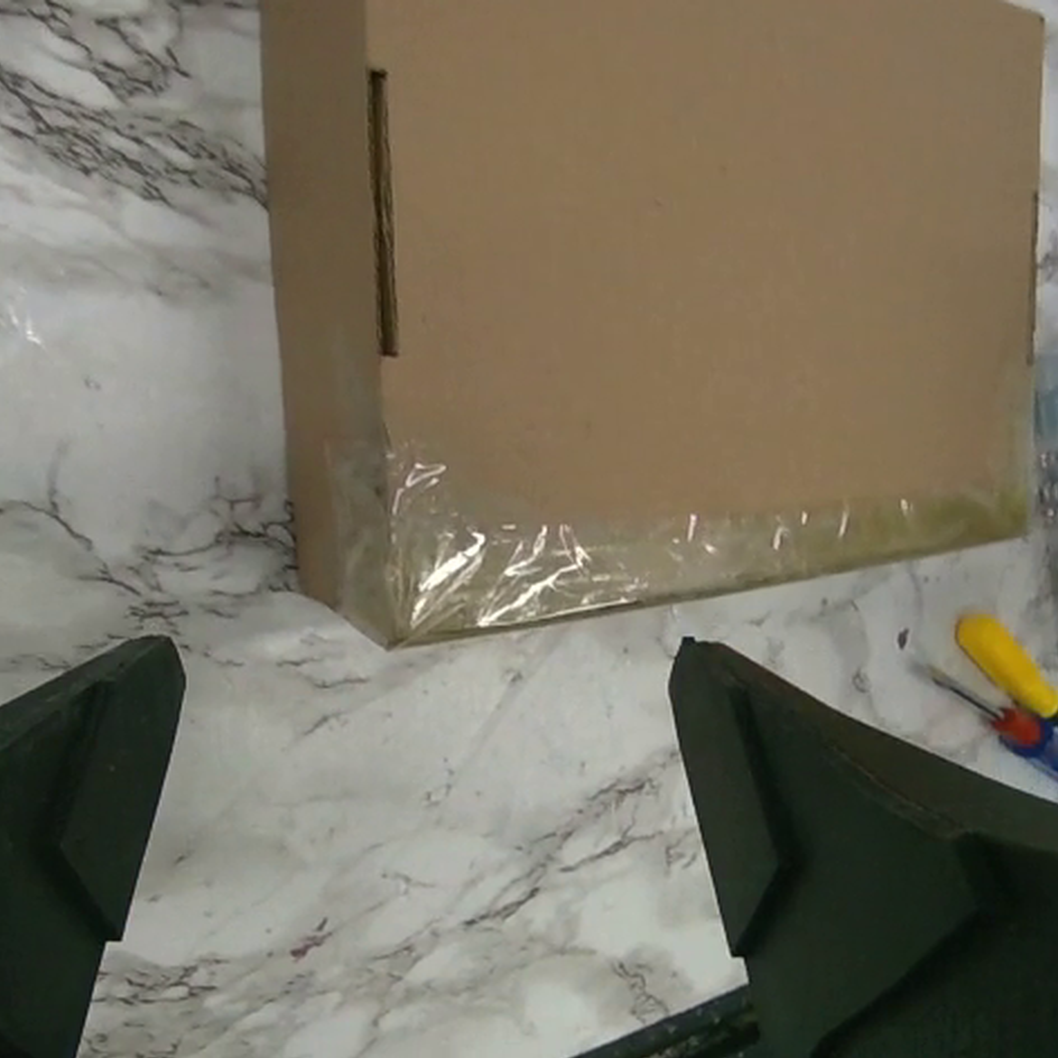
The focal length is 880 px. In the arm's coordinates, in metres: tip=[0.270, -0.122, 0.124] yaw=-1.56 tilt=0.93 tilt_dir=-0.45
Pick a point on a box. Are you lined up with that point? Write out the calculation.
Box: at (653, 281)
Going straight down, the gripper lands at: (236, 592)
Gap right in the image ≈ 0.089 m
Gap up in the image ≈ 0.081 m
Image right, in the arm's axes = (cos(yaw), sin(yaw)) = (cos(-1.56), sin(-1.56)) = (0.011, -1.000)
Image up, in the arm's axes = (-sin(yaw), cos(yaw)) = (1.000, 0.011)
Move = gap right × image right + gap up × image up = 0.089 × (0.011, -1.000) + 0.081 × (1.000, 0.011) = (0.082, -0.088) m
Goal = tip + move = (0.270, -0.122) + (0.082, -0.088) = (0.352, -0.210) m
Length of the move = √(0.082² + (-0.088)²) = 0.120 m
Lined up (within 0.02 m)? 0.120 ≥ 0.02, so no
